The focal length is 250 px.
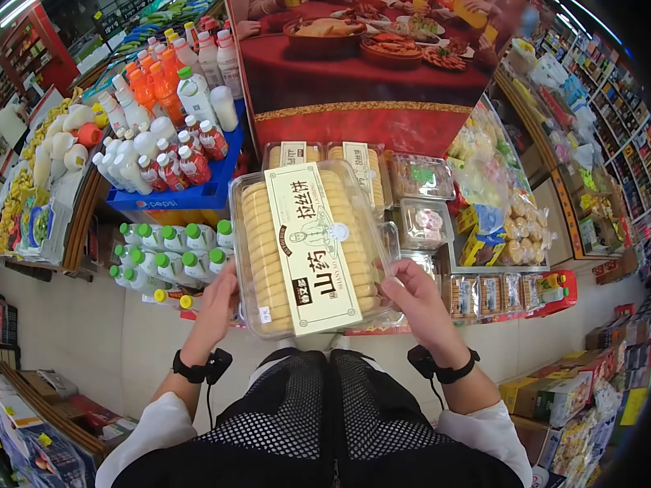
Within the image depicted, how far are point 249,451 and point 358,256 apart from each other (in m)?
0.283

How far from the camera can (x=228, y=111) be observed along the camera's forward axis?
2.113ft

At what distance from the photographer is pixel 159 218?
802 millimetres

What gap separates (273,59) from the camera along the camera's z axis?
515mm

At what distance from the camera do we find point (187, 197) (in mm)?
642

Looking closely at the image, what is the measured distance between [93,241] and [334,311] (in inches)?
70.16

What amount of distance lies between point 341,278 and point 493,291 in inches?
30.64

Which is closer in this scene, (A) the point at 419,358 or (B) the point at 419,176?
(A) the point at 419,358

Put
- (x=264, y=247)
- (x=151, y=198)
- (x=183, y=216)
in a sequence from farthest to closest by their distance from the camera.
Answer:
(x=183, y=216) → (x=151, y=198) → (x=264, y=247)

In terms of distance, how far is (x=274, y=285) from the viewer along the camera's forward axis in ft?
1.046

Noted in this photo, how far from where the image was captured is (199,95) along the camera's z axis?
1.813ft

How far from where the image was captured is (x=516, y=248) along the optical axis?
2.555 feet

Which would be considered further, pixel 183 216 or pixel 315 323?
pixel 183 216

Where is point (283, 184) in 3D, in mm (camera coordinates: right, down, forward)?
(-64, -93, 375)

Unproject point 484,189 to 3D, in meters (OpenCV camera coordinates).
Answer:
(0.558, -0.186, 0.728)

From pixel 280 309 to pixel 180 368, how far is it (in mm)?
196

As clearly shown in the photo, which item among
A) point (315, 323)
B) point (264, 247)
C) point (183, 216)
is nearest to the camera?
point (315, 323)

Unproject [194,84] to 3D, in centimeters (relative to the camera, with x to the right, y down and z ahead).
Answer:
(-34.4, -44.4, 51.3)

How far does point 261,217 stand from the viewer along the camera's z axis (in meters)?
0.356

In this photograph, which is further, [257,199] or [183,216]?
[183,216]

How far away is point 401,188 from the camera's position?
2.681ft

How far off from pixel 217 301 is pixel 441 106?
30.41 inches

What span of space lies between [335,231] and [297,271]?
0.078 meters
